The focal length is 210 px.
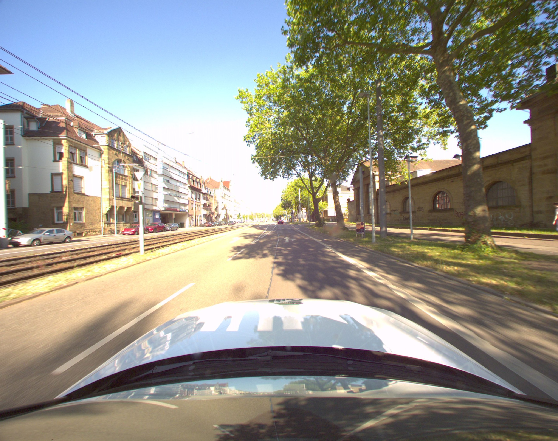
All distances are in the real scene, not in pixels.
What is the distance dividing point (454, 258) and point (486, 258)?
0.75 meters

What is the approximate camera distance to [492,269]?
5349 mm

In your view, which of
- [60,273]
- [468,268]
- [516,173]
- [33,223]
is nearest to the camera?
[468,268]

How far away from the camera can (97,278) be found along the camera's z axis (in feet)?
18.6

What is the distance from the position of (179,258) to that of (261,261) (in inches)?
139

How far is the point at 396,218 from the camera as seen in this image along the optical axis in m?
28.3

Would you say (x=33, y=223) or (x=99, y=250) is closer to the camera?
(x=99, y=250)

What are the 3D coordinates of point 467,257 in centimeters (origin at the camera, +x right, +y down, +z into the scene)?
(582, 120, 658)

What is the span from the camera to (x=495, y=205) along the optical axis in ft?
51.5

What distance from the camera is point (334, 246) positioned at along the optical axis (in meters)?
12.4

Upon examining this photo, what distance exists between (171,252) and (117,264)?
2.80 metres

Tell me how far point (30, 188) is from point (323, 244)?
3452 cm

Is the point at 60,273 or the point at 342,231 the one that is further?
the point at 342,231

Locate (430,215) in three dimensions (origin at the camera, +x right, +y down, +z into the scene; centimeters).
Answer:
(1555, -38, 2193)

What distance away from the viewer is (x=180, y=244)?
13.0 m

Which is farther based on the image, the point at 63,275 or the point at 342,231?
the point at 342,231

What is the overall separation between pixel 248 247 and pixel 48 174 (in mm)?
29334

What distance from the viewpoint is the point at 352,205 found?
4386 centimetres

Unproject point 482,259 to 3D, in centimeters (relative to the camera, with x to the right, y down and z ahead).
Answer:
(588, 117, 616)

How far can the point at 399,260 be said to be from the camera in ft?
25.7

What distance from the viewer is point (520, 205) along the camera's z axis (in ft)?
45.5

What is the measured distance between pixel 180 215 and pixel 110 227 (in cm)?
2774

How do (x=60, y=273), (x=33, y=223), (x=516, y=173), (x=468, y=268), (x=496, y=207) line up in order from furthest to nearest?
(x=33, y=223)
(x=496, y=207)
(x=516, y=173)
(x=60, y=273)
(x=468, y=268)
